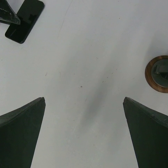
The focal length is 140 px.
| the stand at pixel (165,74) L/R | Right. |
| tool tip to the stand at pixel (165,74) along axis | 0.140 meters. |
